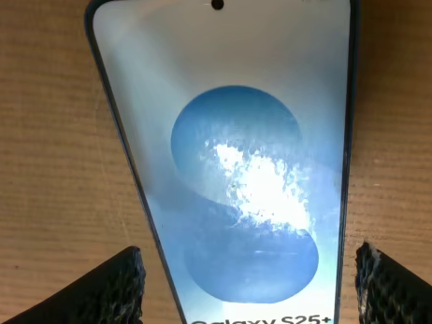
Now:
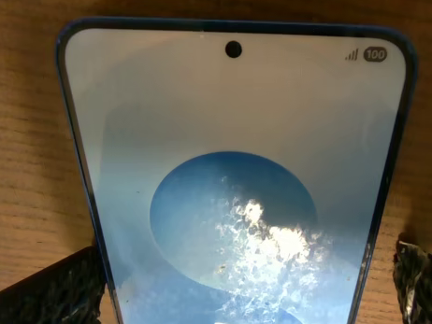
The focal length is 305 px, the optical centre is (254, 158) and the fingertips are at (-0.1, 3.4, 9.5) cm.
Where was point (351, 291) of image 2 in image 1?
[338, 196]
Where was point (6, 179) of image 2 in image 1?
[53, 137]
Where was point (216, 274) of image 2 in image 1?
[229, 193]
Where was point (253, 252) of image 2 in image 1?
[255, 169]
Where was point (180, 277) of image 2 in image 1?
[202, 200]
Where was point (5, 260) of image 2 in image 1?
[53, 205]
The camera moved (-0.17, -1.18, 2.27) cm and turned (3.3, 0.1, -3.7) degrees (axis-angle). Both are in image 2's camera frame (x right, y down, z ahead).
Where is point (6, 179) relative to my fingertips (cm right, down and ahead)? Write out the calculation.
In image 1: (53, 137)
Lens distortion: small
With the camera's turn undone = (53, 137) rotated by (-3.3, -0.1, 3.7) degrees = (54, 142)
Parallax in x = 54 - 6 = 48 px
Pixels from centre = 54 - 254 = -200 px
Depth = (focal length · move right - pixels from centre · move ahead) / parallax = (305 · (-0.17) - (-200) · 2.27) / 48 = (-51.85 - (-454)) / 48 = 402.15 / 48 = 8.4 cm
Right of the camera = (x - centre x) · depth / focal length = (6 - 254) · 8.4 / 305 = -6.8 cm
Down from the camera = (y - centre y) · depth / focal length = (179 - 158) · 8.4 / 305 = 0.6 cm
Offset = (right, down, depth) - fingertips = (-6.8, 0.6, 8.4) - (-0.1, 3.4, 9.5) = (-6.7, -2.8, -1.1) cm
Between the fingers? no
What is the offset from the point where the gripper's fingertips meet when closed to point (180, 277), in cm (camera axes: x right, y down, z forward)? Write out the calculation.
In image 1: (202, 200)
Lens distortion: small
With the camera's turn undone = (202, 200) rotated by (-3.3, -0.1, 3.7) degrees = (198, 215)
Parallax in y = 215 - 277 = -62 px
Pixels from centre = 215 - 158 = 57 px
Depth = (focal length · move down - pixels from centre · move ahead) / parallax = (305 · (-1.18) - 57 · 2.27) / (-62) = (-359.9 - 129.39) / (-62) = -489.29 / (-62) = 7.9 cm
Right of the camera = (x - centre x) · depth / focal length = (180 - 254) · 7.9 / 305 = -1.9 cm
Down from the camera = (y - centre y) · depth / focal length = (277 - 158) · 7.9 / 305 = 3.1 cm
Offset = (right, down, depth) - fingertips = (-1.9, 3.1, 7.9) - (-0.1, 3.4, 9.5) = (-1.8, -0.3, -1.6) cm
Between the fingers? yes
